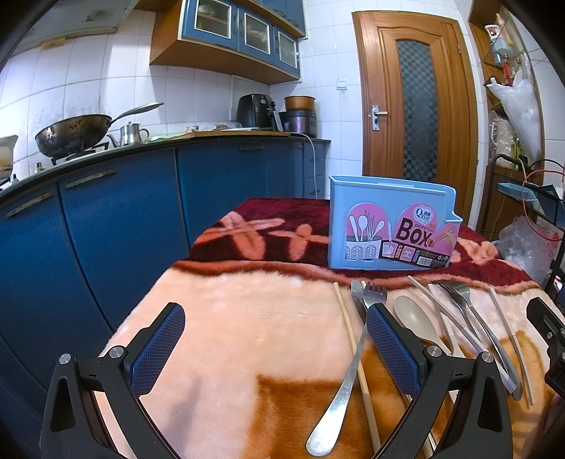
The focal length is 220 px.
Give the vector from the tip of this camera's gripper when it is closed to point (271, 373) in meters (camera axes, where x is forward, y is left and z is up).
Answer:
(0.004, 0.004, -0.058)

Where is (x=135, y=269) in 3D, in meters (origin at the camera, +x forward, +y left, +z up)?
(0.561, 0.433, -0.085)

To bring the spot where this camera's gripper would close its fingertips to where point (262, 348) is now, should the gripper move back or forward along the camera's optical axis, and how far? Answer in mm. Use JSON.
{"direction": "forward", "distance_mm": 24}

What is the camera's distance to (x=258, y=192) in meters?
0.985

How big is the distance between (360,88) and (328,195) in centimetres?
89.8

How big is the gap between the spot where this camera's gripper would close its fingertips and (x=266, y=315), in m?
0.066

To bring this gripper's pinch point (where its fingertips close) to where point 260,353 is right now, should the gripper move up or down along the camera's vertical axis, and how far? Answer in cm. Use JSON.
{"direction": "down", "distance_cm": 5.0}

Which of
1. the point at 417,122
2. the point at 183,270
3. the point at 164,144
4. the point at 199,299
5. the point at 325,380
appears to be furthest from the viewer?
the point at 417,122

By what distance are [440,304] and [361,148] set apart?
1503 mm

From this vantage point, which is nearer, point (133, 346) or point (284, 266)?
point (133, 346)

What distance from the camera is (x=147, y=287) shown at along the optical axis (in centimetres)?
60.7

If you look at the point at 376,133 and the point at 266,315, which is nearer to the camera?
the point at 266,315

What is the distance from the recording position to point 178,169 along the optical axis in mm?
618

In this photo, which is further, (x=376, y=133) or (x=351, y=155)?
(x=351, y=155)

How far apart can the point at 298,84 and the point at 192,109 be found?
2.936ft

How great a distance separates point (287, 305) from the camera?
7.80 inches

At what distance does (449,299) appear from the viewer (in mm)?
178

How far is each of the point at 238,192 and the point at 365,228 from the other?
71.6 centimetres

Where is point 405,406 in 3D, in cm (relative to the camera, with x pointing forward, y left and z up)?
(9.4, -8.4, -10.8)

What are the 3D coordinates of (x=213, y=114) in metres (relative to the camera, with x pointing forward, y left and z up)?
(1.184, 0.414, 0.814)

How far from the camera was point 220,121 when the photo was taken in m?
1.247

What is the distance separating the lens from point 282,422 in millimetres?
99

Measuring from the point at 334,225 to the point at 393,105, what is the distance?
1381 mm

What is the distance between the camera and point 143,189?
0.532 metres

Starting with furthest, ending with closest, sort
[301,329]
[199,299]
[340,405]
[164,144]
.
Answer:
[164,144] → [199,299] → [301,329] → [340,405]

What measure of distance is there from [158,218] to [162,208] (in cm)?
3.2

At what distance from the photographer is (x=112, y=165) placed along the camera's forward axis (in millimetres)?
430
